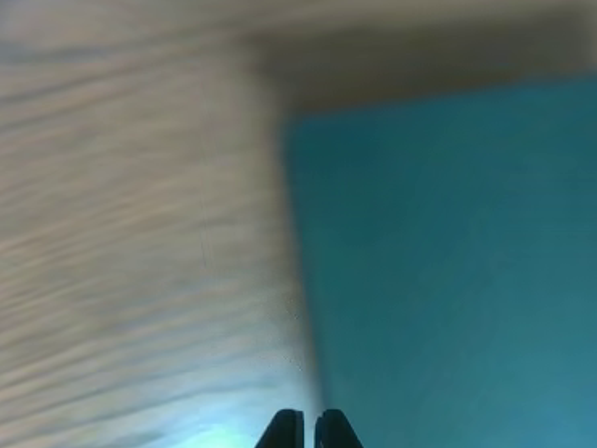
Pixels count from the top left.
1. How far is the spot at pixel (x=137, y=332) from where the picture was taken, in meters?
0.304 m.
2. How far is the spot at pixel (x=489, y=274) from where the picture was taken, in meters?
0.224 m.
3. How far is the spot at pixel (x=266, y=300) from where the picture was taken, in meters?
0.307 m.
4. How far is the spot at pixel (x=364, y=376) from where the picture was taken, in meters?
0.222 m.
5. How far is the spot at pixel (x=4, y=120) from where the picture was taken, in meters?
0.303 m.
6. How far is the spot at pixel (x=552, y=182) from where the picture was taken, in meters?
0.226 m.
